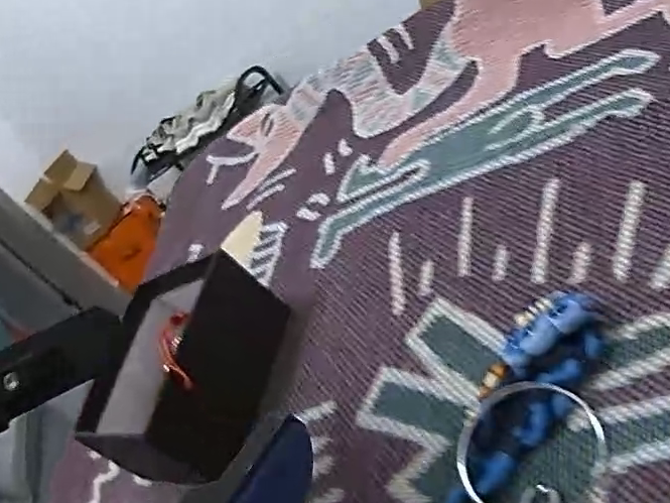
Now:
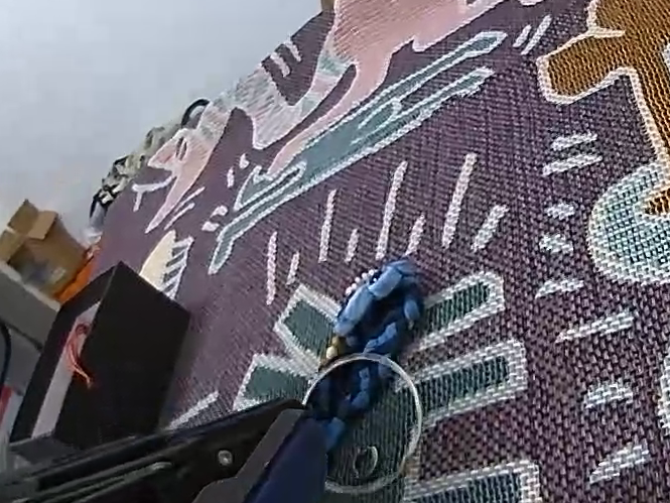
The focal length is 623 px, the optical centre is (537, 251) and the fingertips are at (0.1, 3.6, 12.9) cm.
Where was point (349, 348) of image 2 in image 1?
[515, 378]
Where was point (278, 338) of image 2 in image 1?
[414, 353]
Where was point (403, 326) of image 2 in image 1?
[584, 363]
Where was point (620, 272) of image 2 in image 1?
out of view
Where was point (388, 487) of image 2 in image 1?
out of view
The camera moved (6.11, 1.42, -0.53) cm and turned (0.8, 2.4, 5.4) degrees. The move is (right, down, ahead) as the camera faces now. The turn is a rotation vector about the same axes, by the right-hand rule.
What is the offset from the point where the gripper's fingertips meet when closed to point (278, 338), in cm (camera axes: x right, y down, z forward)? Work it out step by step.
Same point in image 1: (414, 353)
Lens distortion: too large to triangulate
Estimated depth ≈ 27.6 cm
Right of the camera ≈ -12.3 cm
Down from the camera ≈ 4.1 cm
From the fingertips = (right, down, depth) - fingertips = (-12.3, 4.1, 27.6) - (0.1, 3.6, 12.9) = (-12.4, 0.5, 14.7) cm
Is that point where the fingertips would close? no
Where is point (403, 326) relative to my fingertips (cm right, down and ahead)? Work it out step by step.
Same point in image 1: (584, 363)
Lens distortion: small
Without the rotation = (584, 363) rotated by (-0.8, -2.4, -5.4) degrees = (569, 368)
Shift in x = 569 - 403 = 166 px
Pixels from centre = 569 - 537 = 32 px
Depth = (focal length × move right - pixels from centre × move ahead) / shift = (623 × 6.11 - 32 × (-0.53)) / 166 = (3806.53 - (-16.96)) / 166 = 3823.49 / 166 = 23.0 cm
Right of the camera = (x - centre x) × depth / focal length = (403 - 537) × 23.0 / 623 = -4.9 cm
Down from the camera = (y - centre y) × depth / focal length = (326 - 251) × 23.0 / 623 = 2.8 cm
From the fingertips = (right, down, depth) - fingertips = (-4.9, 2.8, 23.0) - (0.1, 3.6, 12.9) = (-5.0, -0.8, 10.1) cm
Is that point where the fingertips would close? no
